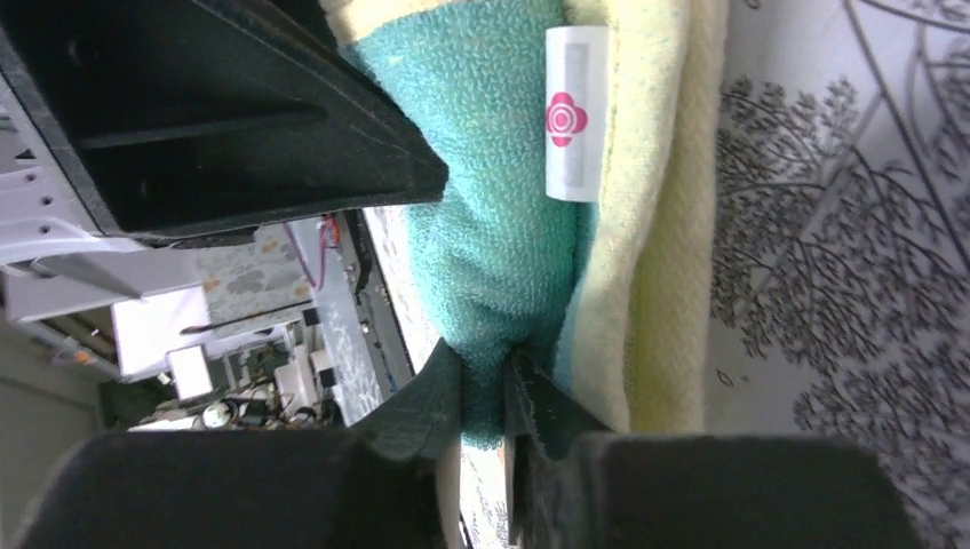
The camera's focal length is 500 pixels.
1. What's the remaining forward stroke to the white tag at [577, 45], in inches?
0.3 inches
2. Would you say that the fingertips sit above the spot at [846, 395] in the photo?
yes
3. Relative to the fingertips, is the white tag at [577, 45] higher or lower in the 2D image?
higher
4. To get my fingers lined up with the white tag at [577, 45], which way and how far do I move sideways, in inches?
right: 0.6 inches
